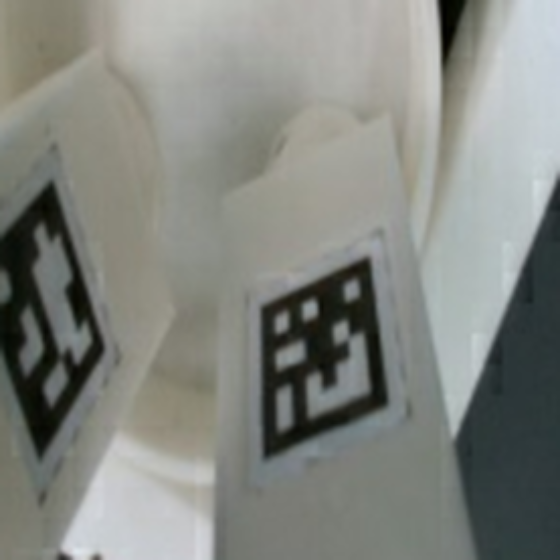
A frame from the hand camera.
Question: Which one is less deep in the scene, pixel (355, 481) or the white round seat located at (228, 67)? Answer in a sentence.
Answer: Pixel (355, 481) and the white round seat located at (228, 67) differ in depth, and the closer of them is pixel (355, 481).

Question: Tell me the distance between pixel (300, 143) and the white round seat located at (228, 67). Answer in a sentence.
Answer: Pixel (300, 143) and the white round seat located at (228, 67) sit about 0.021m from each other.

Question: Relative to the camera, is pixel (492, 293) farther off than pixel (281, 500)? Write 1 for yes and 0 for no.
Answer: 1

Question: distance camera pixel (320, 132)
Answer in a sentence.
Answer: Looking through the camera, pixel (320, 132) is about 0.149m away.

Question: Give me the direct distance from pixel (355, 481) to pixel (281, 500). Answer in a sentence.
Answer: The estimated distance from pixel (281, 500) to pixel (355, 481) is 0.011m.

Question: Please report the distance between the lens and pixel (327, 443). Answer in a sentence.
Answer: Pixel (327, 443) appears at a camera distance of 0.092m.

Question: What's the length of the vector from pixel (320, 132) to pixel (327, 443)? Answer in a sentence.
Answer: Pixel (320, 132) and pixel (327, 443) are 0.067m apart.

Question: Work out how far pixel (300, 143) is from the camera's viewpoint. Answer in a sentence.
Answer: The estimated depth of pixel (300, 143) from the camera is 0.149m.

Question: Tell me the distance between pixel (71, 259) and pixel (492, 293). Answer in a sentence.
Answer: In the real scene, pixel (71, 259) and pixel (492, 293) are separated by 0.089m, point to point.

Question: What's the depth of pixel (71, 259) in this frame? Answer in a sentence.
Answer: The range from the camera to pixel (71, 259) is 0.116m.

